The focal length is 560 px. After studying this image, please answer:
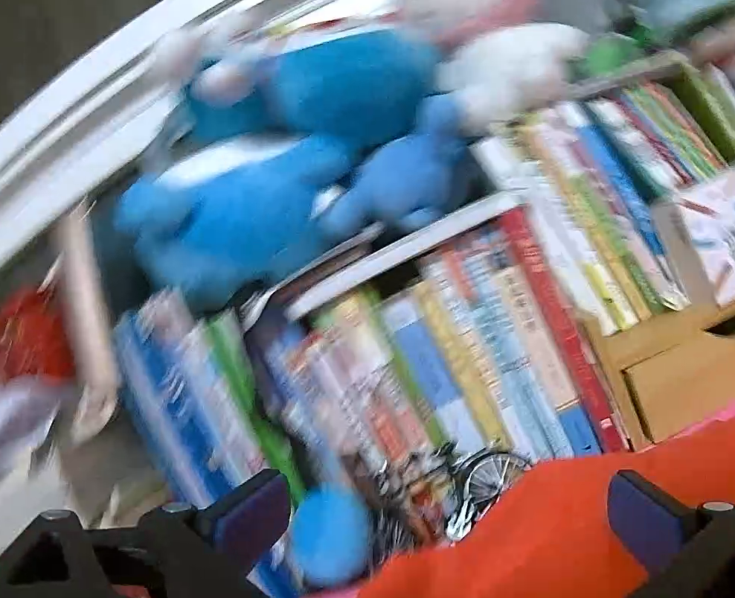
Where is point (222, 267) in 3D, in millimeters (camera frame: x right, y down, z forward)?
(-118, -26, 441)

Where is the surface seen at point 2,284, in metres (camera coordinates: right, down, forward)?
(-0.535, -0.033, 0.684)

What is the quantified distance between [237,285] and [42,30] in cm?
65.1

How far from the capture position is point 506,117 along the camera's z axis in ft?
1.52

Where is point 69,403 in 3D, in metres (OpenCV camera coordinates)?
(-0.257, 0.081, 0.420)

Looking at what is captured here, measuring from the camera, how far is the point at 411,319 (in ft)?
1.50

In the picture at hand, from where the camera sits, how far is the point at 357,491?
0.42 m

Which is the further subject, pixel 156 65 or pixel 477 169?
pixel 477 169

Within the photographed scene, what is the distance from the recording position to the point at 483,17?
47.4 cm

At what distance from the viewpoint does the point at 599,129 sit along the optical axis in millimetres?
451

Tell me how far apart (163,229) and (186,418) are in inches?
5.88

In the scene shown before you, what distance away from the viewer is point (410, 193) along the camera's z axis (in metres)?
0.44

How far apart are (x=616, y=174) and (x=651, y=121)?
0.07 metres

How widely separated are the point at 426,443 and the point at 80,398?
0.30m

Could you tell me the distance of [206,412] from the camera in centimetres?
42.6

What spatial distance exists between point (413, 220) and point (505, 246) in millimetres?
77

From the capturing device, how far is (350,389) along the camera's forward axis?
1.470 feet

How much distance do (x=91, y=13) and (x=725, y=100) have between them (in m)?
0.84

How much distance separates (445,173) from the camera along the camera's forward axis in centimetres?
44.5
